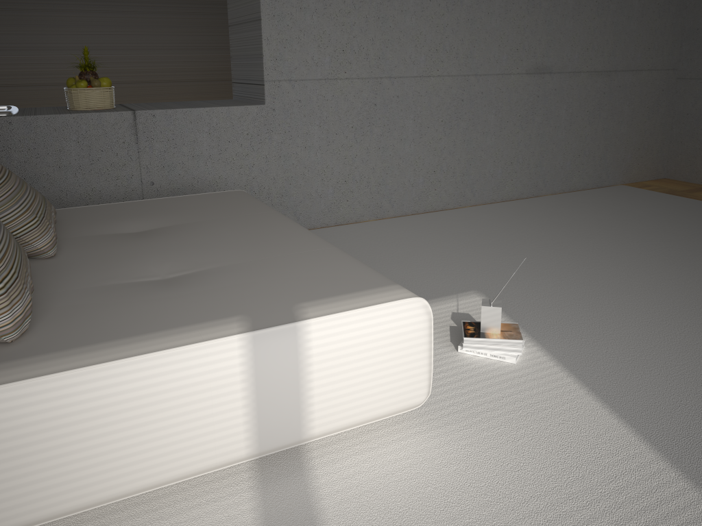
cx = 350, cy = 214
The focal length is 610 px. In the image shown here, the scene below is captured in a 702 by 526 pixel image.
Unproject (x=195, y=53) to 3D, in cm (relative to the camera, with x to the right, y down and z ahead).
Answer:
(-210, -218, 816)

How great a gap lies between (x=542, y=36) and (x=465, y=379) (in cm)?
401

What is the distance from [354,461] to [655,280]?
249cm

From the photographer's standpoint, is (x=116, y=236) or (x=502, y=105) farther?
(x=502, y=105)

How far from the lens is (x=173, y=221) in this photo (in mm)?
3178

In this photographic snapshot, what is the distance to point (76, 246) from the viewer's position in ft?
9.05

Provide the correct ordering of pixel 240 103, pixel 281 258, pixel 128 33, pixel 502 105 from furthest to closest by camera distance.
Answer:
pixel 128 33 → pixel 502 105 → pixel 240 103 → pixel 281 258

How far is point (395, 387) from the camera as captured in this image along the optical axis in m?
2.11

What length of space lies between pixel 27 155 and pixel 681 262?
431 cm

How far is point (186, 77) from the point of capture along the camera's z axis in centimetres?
818

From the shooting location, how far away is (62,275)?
7.78ft

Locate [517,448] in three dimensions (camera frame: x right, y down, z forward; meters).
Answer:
(0.58, 0.82, 2.11)

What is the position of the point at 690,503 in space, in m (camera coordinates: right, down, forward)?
(1.03, 0.88, 1.84)

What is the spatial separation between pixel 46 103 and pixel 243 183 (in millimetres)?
4304

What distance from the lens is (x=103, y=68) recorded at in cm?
770

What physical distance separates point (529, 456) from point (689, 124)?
5602mm

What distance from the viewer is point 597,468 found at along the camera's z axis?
6.55ft

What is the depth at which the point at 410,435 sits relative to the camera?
7.18ft

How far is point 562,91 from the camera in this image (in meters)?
5.83

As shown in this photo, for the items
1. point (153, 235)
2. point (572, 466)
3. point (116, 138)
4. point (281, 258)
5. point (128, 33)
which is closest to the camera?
point (572, 466)

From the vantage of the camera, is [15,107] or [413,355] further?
[15,107]

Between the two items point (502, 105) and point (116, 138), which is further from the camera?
point (502, 105)

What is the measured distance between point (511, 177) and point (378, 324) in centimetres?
407
